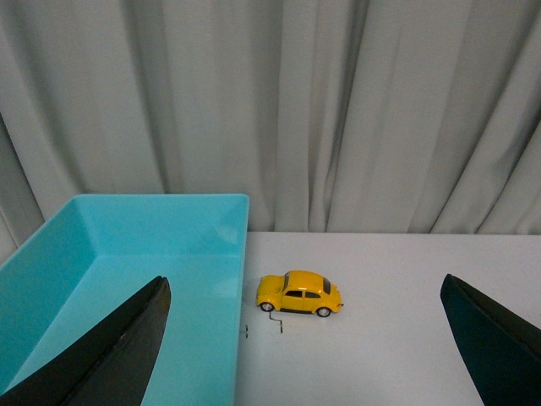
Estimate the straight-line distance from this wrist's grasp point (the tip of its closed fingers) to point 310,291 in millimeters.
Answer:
303

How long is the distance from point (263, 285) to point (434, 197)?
1.016ft

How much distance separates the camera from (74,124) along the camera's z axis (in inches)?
18.15

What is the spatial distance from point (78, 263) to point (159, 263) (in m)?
0.106

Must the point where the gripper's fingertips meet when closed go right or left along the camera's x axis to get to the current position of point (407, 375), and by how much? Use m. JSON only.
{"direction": "right", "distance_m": 0.134}

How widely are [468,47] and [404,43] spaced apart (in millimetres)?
90

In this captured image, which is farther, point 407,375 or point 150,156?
point 150,156

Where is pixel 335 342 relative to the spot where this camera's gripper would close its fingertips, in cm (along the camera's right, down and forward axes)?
(6.5, 13.1, 28.1)

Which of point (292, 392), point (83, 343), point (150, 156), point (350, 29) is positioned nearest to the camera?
point (83, 343)

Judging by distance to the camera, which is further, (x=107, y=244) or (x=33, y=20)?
(x=107, y=244)

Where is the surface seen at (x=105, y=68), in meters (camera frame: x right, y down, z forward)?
(-0.198, -0.168, 0.402)

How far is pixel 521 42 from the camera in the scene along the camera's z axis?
0.404 m

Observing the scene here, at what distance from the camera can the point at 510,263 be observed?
0.504 m

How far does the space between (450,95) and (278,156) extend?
0.775 feet

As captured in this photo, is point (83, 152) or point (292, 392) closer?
point (292, 392)

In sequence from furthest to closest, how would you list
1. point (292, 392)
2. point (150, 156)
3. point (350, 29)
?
point (150, 156), point (350, 29), point (292, 392)

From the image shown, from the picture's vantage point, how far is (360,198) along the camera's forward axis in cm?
51.5

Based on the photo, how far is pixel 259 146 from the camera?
0.477 metres

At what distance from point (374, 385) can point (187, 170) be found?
0.360 metres

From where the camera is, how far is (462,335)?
90 millimetres

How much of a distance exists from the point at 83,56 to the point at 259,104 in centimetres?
22.1

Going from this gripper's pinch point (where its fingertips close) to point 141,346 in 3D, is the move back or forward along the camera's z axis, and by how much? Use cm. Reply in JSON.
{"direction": "back", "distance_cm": 2.0}

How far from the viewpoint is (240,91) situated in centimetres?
42.8

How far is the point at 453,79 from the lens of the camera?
16.45 inches

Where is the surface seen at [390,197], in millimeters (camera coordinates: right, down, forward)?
(184, -16, 512)

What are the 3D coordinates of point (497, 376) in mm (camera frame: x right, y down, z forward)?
(54, 40, 79)

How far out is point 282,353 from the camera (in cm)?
36.7
